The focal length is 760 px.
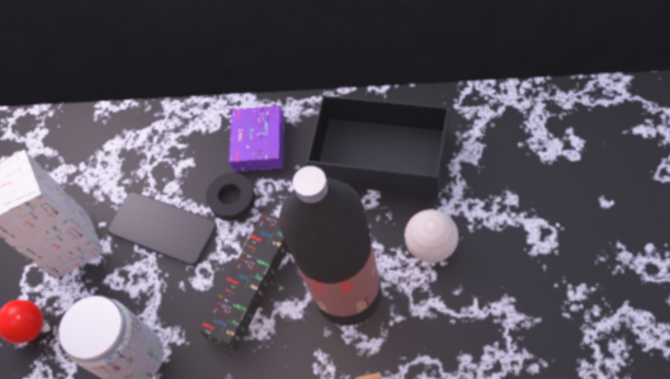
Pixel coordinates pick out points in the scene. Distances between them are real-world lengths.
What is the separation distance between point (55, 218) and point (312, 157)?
33.4 centimetres

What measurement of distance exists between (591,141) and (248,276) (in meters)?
0.494

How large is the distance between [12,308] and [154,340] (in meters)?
0.191

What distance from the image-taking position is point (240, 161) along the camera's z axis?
1047 mm

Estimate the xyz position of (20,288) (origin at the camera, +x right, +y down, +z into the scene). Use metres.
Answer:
(-0.428, 0.135, 1.034)

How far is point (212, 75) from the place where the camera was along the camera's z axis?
1514 millimetres

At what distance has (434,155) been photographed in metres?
1.041

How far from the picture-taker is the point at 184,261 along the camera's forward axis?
3.318 feet

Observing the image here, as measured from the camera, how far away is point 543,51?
1.420 metres

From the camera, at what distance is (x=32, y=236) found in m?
0.934

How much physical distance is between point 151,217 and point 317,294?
1.012 ft

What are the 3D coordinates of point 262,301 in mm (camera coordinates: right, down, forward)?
(-94, 145, 979)

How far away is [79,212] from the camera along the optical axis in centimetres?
102.2

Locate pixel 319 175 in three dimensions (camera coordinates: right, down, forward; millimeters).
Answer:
(-15, -13, 697)

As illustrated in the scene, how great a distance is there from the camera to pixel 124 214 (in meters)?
1.056

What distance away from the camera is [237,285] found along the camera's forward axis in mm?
955
